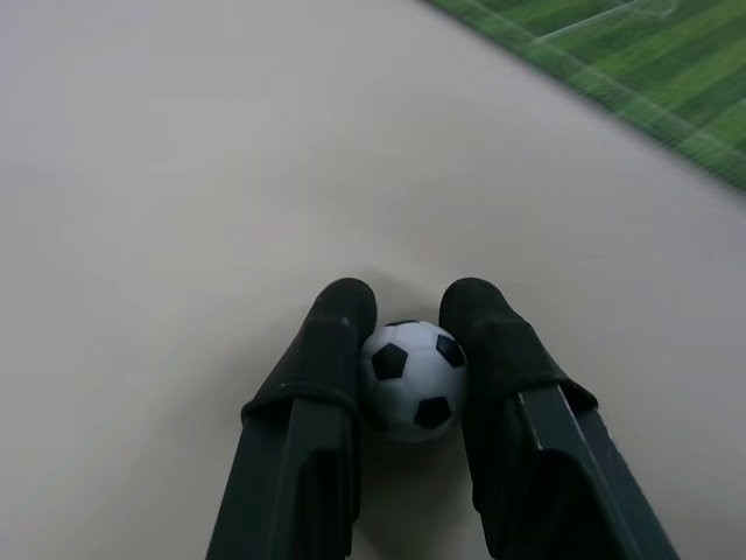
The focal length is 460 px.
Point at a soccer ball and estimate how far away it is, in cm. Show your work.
Position in the image: (410, 376)
Edges: (413, 321), (413, 441)
Size in the image = 441 - 321 = 120 px
Real size ≈ 2.0 cm
Distance = focal length * real size / size in the image = 460 * 2.0 / 120 = 7.7 cm
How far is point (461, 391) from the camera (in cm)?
7.5
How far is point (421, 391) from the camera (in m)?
0.07
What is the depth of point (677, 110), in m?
0.17
